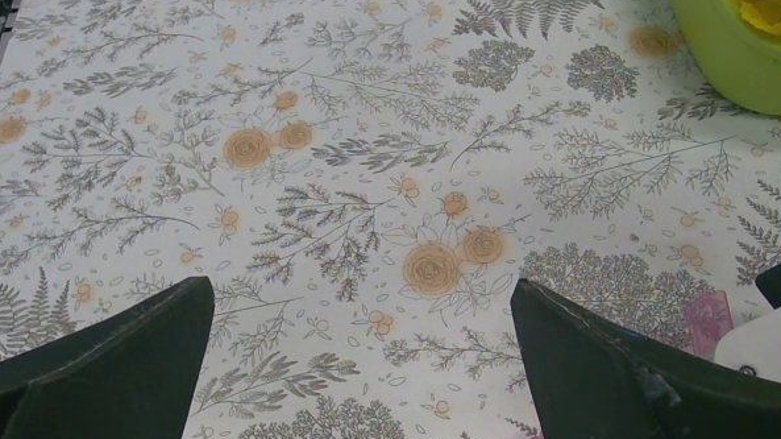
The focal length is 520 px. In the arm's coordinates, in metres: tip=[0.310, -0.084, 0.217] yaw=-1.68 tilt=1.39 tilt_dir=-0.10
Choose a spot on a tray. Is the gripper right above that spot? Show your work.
Tray: pixel (714, 28)
Spot straight below the gripper: (380, 415)
Gap right in the picture ≈ 0.250 m
Gap up in the picture ≈ 0.257 m
Picture right, in the arm's axes = (cos(yaw), sin(yaw)) = (cos(-1.68), sin(-1.68)) = (-0.109, -0.994)
Picture up, in the arm's axes = (-sin(yaw), cos(yaw)) = (0.994, -0.109)
Move = gap right · picture right + gap up · picture up = 0.250 · (-0.109, -0.994) + 0.257 · (0.994, -0.109) = (0.228, -0.277) m
Goal = tip + move = (0.310, -0.084) + (0.228, -0.277) = (0.538, -0.361) m
Length of the move = √(0.228² + (-0.277)²) = 0.359 m
Lined up (within 0.02 m)? 0.359 ≥ 0.02, so no
